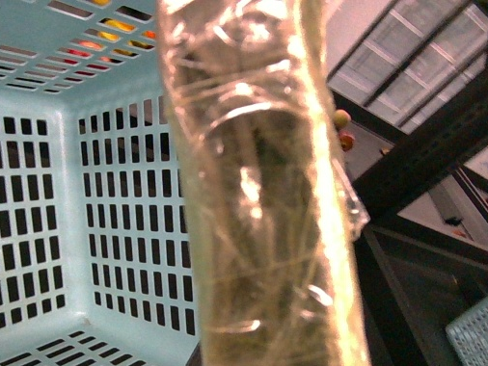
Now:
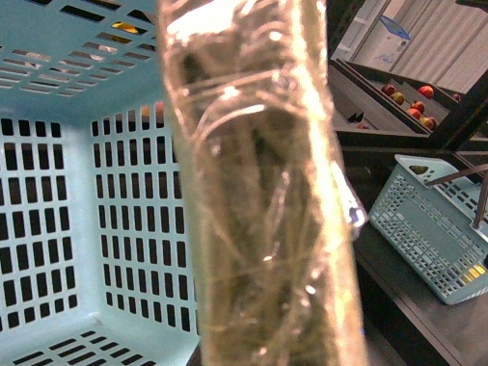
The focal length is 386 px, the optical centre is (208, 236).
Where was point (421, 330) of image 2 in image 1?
out of view
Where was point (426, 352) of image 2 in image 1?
out of view
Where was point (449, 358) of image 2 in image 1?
out of view
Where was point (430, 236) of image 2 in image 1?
out of view
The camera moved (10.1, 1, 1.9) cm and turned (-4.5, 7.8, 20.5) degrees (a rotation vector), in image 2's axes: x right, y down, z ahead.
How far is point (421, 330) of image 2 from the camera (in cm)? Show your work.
Match in image 1: out of view, so can't triangulate
Depth ≈ 74.3 cm
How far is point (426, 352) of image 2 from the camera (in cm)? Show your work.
Match in image 1: out of view, so can't triangulate
Depth ≈ 73.3 cm
